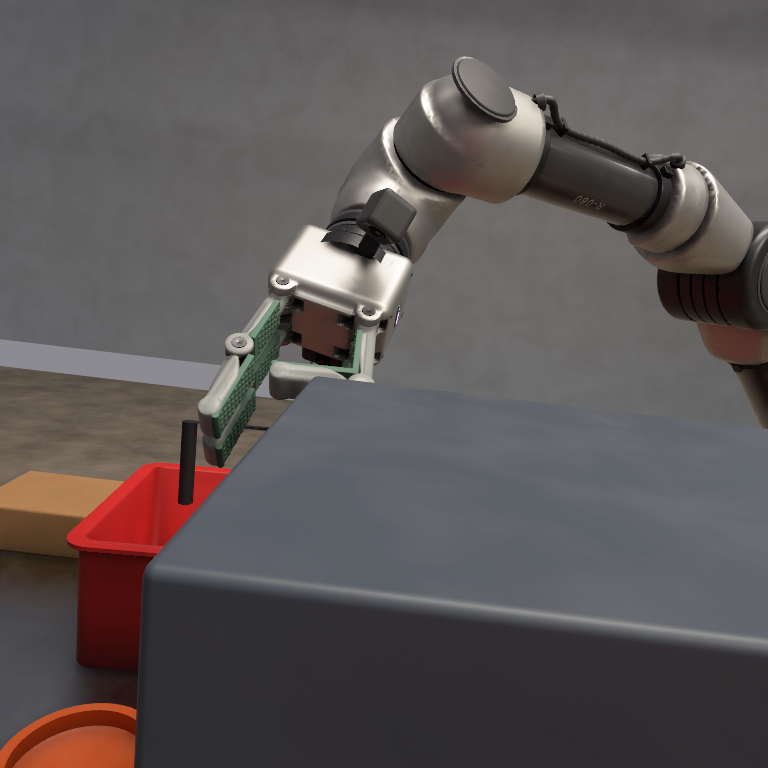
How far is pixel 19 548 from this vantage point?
0.786 m

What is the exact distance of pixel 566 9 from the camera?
6378 mm

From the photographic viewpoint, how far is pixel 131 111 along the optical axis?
6.719 metres

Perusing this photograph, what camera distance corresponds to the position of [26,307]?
7.143 metres

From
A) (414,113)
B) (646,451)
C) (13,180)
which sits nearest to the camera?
(646,451)

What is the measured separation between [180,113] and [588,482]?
24.485 feet

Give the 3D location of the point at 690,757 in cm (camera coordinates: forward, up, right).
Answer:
(12.1, -7.2, 5.9)

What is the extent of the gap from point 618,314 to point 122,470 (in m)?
5.380

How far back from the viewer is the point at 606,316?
690.7 cm

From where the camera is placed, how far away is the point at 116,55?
21.735ft

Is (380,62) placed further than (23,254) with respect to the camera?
No

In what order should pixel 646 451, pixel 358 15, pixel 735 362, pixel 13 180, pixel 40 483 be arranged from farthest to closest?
1. pixel 13 180
2. pixel 358 15
3. pixel 40 483
4. pixel 735 362
5. pixel 646 451

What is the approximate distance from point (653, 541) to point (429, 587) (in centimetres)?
6.9

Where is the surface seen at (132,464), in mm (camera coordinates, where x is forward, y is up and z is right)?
(3709, -474, -1480)

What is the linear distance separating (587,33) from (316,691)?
755.0cm

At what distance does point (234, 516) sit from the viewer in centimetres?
14.5

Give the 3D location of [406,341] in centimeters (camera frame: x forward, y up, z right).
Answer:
(704.2, 47.5, 25.1)

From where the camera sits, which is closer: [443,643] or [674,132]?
[443,643]

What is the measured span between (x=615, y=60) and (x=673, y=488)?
292.64 inches

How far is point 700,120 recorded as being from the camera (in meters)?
6.514

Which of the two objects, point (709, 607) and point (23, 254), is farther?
point (23, 254)

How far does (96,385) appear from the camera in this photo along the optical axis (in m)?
5.543

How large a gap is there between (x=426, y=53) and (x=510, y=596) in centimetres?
726.5
